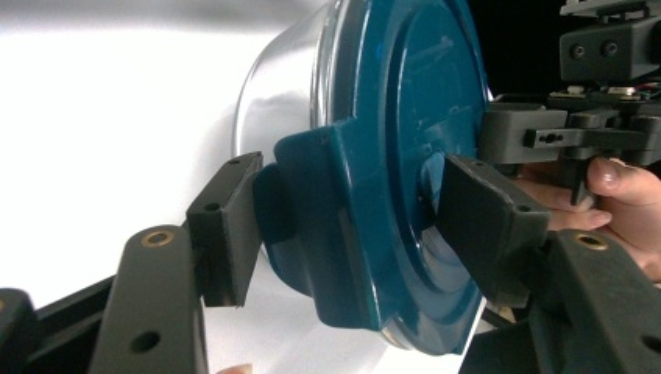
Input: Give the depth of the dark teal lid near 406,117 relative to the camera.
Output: about 0.101 metres
